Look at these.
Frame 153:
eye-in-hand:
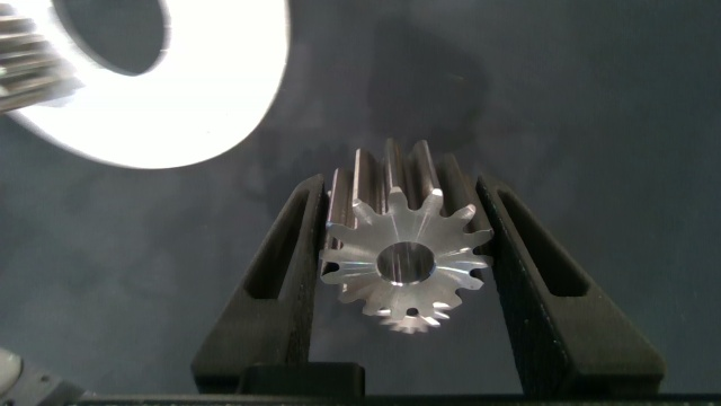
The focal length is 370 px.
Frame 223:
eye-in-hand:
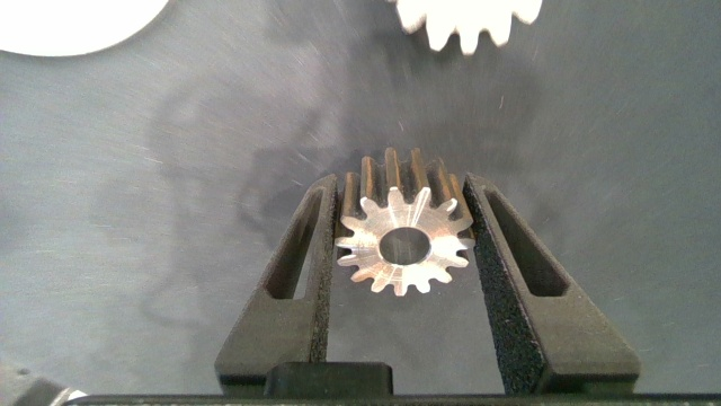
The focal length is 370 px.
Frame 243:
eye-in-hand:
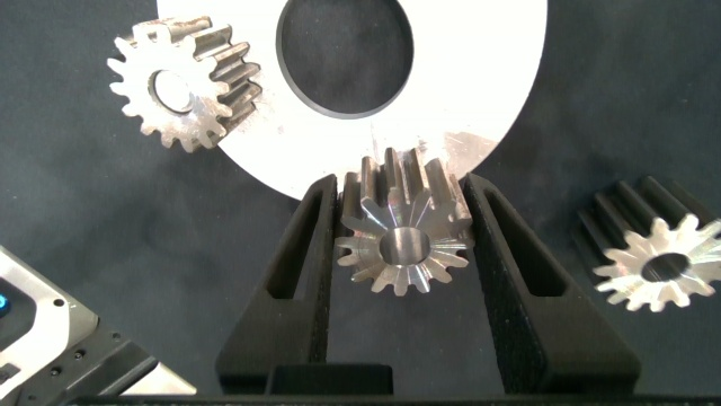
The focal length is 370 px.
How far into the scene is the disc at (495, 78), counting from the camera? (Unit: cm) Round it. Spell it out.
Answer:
Thirteen centimetres
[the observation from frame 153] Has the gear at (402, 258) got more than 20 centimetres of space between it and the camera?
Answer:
No
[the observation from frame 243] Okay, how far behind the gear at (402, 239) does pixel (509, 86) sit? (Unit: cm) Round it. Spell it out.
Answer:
Three centimetres
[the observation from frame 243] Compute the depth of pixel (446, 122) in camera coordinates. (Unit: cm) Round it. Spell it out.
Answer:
Fourteen centimetres
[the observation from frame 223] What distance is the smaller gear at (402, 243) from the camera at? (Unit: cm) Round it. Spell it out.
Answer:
Eleven centimetres
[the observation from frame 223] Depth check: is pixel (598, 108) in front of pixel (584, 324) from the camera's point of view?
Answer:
No
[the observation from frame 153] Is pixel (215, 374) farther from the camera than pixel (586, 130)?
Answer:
No
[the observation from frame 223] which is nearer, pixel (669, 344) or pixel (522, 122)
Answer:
Pixel (522, 122)
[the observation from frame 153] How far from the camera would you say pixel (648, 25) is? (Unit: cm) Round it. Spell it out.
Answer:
Sixteen centimetres
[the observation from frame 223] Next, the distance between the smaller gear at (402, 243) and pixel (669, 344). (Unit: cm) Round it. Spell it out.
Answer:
Twenty centimetres
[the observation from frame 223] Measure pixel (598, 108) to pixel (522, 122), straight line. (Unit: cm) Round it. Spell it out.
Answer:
Three centimetres
